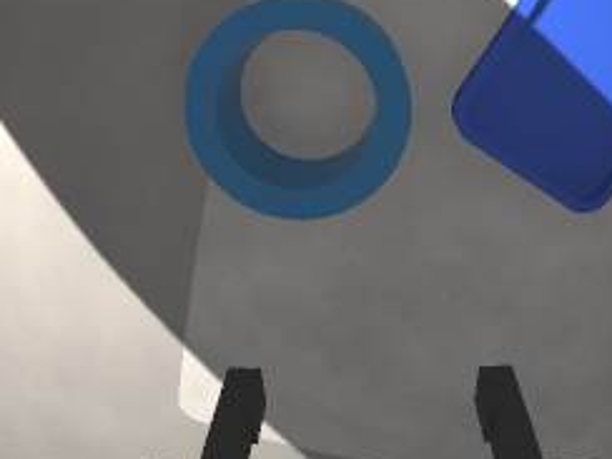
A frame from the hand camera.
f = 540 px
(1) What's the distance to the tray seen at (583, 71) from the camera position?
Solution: around 255 mm
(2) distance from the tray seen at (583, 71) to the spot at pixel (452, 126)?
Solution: around 80 mm
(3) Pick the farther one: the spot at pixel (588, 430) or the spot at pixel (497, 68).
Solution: the spot at pixel (588, 430)
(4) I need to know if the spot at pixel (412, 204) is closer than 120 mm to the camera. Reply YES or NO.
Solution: NO
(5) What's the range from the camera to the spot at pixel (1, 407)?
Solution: around 443 mm
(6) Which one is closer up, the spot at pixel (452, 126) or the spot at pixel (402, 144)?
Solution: the spot at pixel (402, 144)
